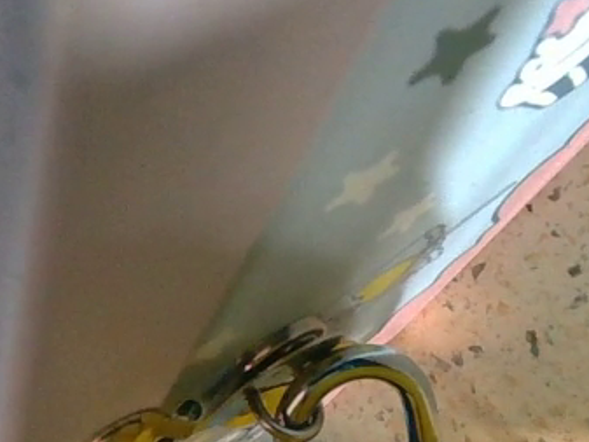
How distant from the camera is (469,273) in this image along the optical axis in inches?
4.20

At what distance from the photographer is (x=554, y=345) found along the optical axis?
9.8 cm

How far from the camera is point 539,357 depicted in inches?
3.96

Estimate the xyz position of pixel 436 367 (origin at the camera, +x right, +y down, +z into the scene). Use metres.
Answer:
(0.025, 0.026, 0.119)

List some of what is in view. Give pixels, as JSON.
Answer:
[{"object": "tin", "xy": [151, 89]}]

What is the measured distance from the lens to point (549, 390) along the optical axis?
101mm

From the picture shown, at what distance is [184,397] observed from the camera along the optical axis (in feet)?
0.279

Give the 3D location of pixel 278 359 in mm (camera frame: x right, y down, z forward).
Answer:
(-2, 18, 87)

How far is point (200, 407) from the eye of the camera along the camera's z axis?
0.090 m

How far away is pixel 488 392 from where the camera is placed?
0.111 metres

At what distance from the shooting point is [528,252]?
97mm
